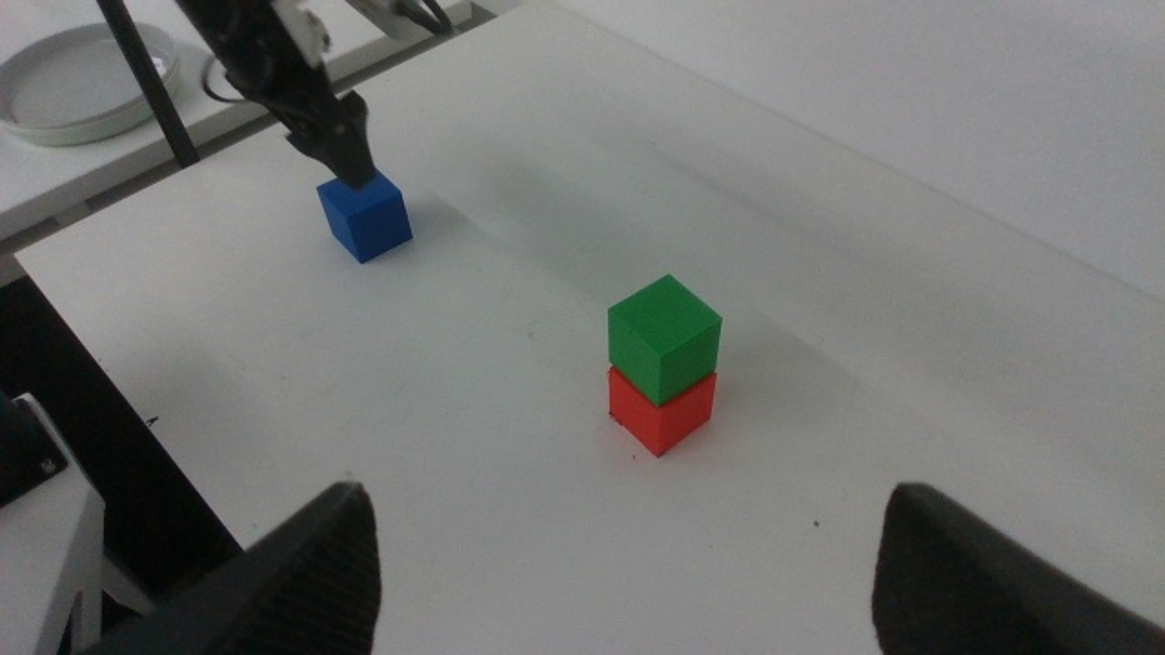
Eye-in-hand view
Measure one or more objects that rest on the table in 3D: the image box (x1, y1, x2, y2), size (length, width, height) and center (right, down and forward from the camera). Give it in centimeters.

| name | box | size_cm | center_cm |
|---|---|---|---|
| red cube | [608, 368, 717, 457] | [6.6, 3.4, 5.1] | [5.2, 5.9, 54.1] |

